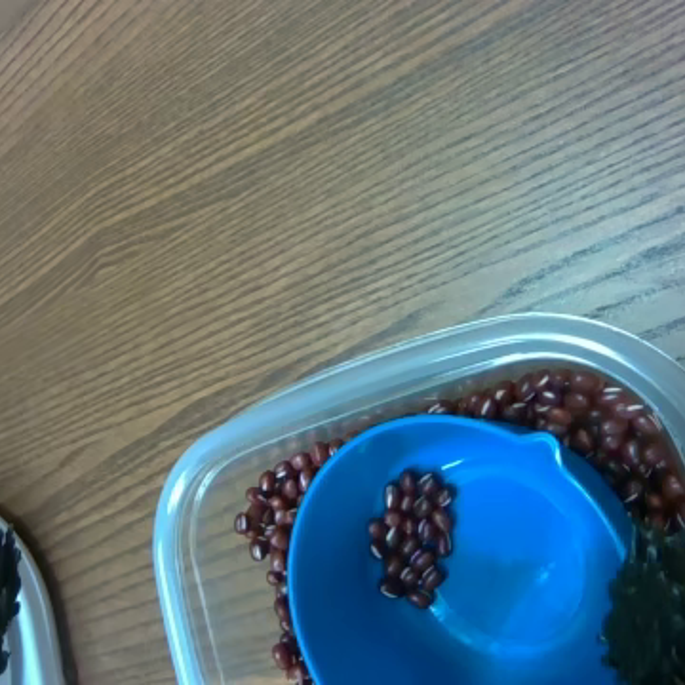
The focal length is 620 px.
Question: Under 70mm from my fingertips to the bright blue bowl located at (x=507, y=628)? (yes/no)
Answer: No.

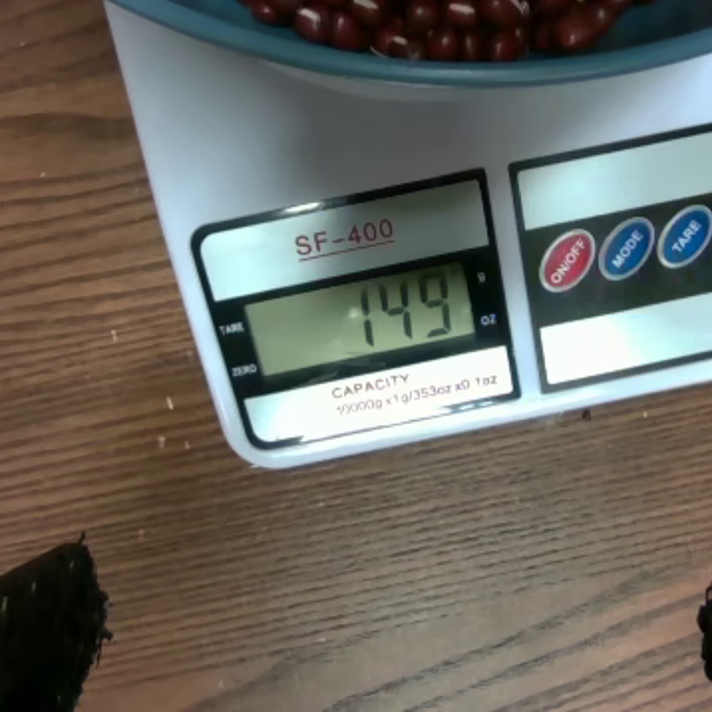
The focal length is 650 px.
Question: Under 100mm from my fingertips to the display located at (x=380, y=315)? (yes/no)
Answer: Yes.

